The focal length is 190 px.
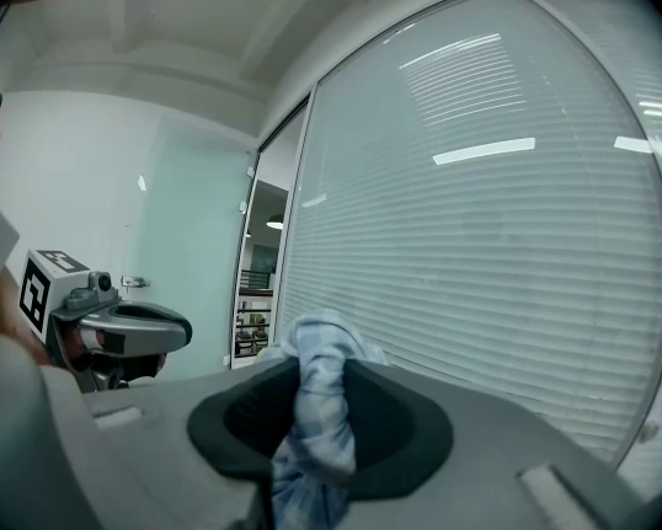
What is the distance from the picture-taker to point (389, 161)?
0.479 m

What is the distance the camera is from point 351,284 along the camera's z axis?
1.746 feet

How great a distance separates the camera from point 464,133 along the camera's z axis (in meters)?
0.322

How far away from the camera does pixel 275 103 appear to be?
147.6 centimetres

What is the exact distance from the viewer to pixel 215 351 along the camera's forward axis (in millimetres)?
1458

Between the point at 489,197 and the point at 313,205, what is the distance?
593 millimetres

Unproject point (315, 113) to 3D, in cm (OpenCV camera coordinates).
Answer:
(-7.6, -82.8, 85.1)

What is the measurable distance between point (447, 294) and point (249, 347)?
2.272m

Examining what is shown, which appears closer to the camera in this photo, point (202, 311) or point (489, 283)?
point (489, 283)

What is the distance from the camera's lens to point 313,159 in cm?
78.9

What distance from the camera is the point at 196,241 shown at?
1347 millimetres

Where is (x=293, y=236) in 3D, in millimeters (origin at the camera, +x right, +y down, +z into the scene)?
(-168, -127, 815)

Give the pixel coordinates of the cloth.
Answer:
(310, 446)

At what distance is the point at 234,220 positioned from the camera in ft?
5.096

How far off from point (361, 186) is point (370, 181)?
3.8 centimetres

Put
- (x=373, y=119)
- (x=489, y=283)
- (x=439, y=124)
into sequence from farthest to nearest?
(x=373, y=119), (x=439, y=124), (x=489, y=283)

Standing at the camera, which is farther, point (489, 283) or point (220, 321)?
point (220, 321)

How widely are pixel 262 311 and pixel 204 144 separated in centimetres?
185.7
